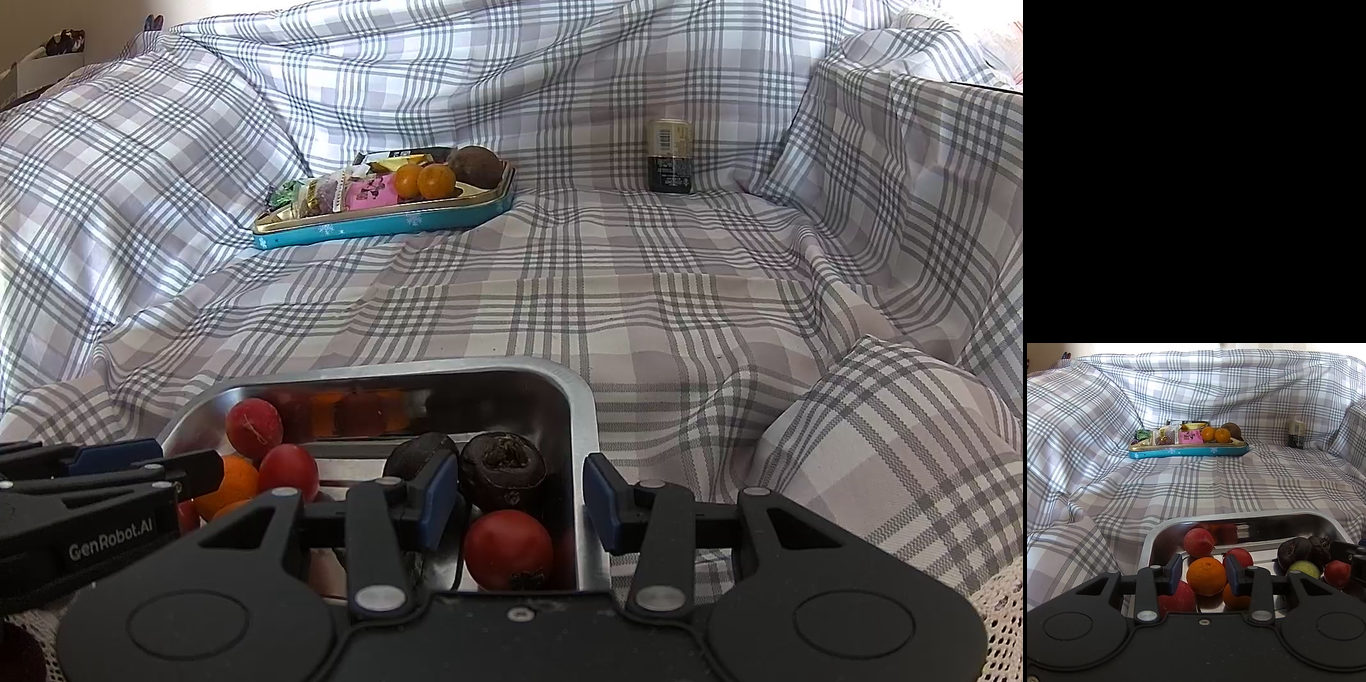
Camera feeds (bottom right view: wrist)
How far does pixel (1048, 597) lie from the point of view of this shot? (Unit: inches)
Close to 4 in.
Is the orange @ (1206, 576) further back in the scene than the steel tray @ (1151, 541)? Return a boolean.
false
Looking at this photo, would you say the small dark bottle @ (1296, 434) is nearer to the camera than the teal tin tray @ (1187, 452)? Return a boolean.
false
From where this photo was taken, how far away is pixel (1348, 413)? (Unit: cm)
42 cm, roughly.
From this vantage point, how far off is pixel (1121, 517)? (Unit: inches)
About 10 in.
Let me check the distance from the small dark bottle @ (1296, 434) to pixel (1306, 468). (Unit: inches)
It comes to 7 in.
